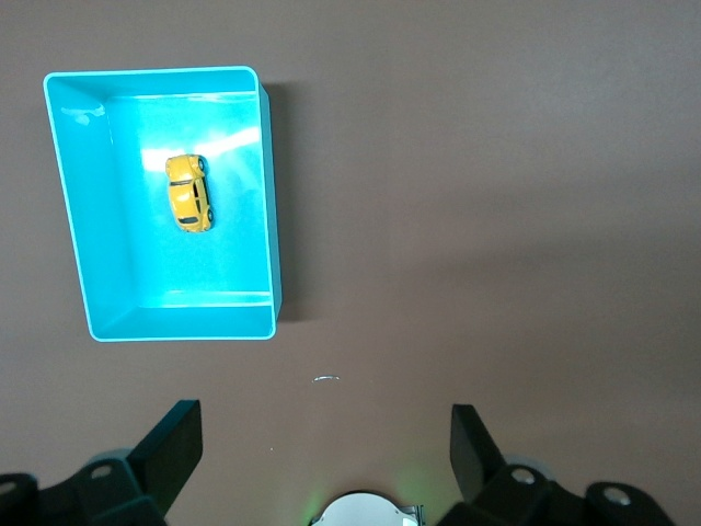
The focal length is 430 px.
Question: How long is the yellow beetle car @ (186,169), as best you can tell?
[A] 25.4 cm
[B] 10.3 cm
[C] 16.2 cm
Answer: [B]

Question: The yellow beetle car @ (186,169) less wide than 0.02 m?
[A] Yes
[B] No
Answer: [B]

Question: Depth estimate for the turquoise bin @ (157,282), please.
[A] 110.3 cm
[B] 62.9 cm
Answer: [B]

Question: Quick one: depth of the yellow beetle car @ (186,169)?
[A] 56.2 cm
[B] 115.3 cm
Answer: [A]

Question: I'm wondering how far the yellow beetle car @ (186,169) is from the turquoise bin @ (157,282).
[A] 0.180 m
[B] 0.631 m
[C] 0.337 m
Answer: [A]

